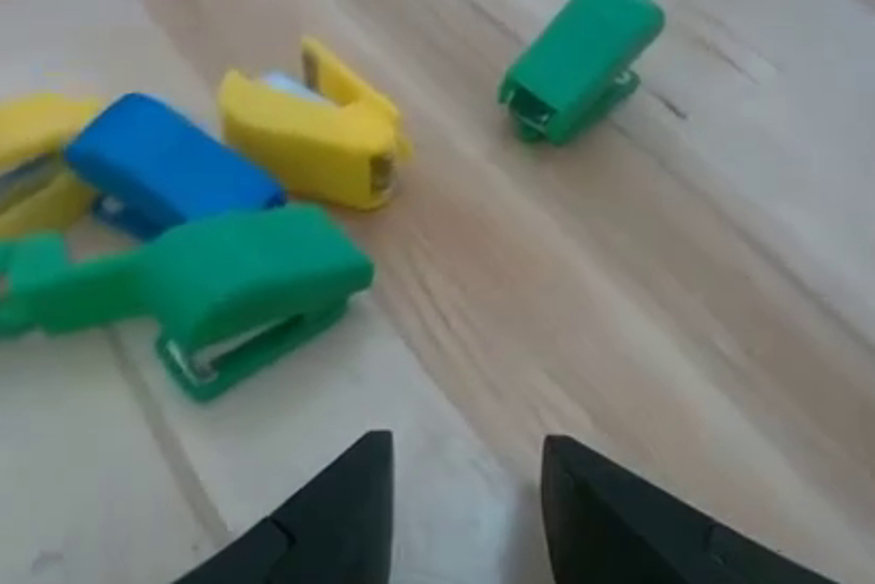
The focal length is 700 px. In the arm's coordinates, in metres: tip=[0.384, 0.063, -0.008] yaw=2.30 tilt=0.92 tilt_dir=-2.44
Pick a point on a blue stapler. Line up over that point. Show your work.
Blue stapler: at (175, 179)
Spot straight below the gripper: (466, 481)
Gap right in the picture ≈ -0.052 m
Gap up in the picture ≈ 0.048 m
Picture right, in the arm's axes = (cos(yaw), sin(yaw)) = (cos(2.30), sin(2.30)) = (-0.666, 0.746)
Picture up, in the arm's axes = (-sin(yaw), cos(yaw)) = (-0.746, -0.666)
Move = gap right × picture right + gap up × picture up = -0.052 × (-0.666, 0.746) + 0.048 × (-0.746, -0.666) = (-0.001, -0.071) m
Target = tip + move = (0.384, 0.063) + (-0.001, -0.071) = (0.383, -0.008) m
Distance to move = √((-0.001)² + (-0.071)²) = 0.071 m
Lined up before moving (within 0.02 m)? 0.071 ≥ 0.02, so no
